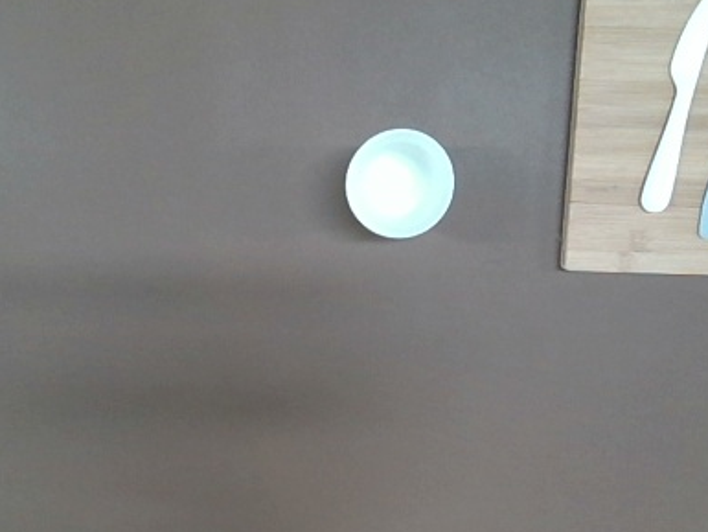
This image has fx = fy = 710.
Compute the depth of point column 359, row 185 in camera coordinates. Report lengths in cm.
Its depth is about 52.2 centimeters.
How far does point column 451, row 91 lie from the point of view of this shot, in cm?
58.3 centimeters from the camera.
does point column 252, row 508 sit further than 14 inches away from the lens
Yes.
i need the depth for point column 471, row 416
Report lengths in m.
Its depth is about 0.612 meters.
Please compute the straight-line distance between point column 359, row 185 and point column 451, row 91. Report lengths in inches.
Straight line: 4.9 inches.
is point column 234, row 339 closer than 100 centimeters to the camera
Yes.
